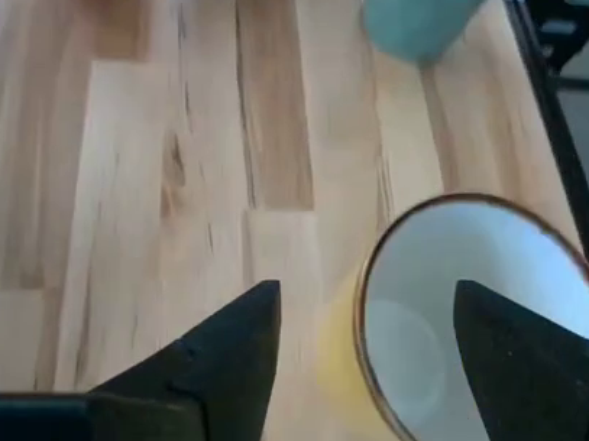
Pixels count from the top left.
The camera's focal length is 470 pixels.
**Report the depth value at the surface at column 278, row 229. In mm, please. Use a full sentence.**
The z-distance from the camera to the surface at column 278, row 229 is 273 mm.

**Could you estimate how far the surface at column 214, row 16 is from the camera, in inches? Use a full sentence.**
The surface at column 214, row 16 is at a depth of 12.9 in.

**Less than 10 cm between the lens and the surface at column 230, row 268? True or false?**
False.

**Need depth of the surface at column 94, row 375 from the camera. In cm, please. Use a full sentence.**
From the lens, the surface at column 94, row 375 is about 23.0 cm away.

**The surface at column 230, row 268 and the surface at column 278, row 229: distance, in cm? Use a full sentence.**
The Euclidean distance from the surface at column 230, row 268 to the surface at column 278, row 229 measures 3.6 cm.

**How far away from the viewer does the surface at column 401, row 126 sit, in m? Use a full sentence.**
Along the camera's viewing axis, the surface at column 401, row 126 is 0.316 m out.

